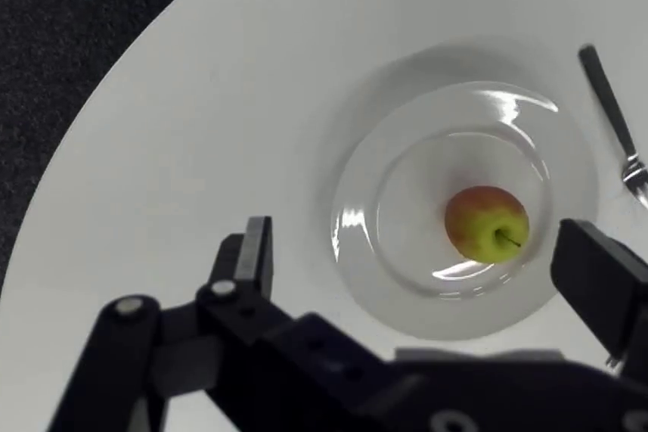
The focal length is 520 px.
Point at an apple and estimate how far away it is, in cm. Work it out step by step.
Pixel: (485, 225)
Opposite edges: (444, 224), (528, 224)
Size in pixels = 528 - 444 = 84 px
Physical size: about 6.7 cm
Distance = focal length * physical size / size in pixels = 520 * 6.7 / 84 = 41.5 cm
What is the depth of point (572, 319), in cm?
55.0
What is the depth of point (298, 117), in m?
0.455
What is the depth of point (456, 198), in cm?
45.7
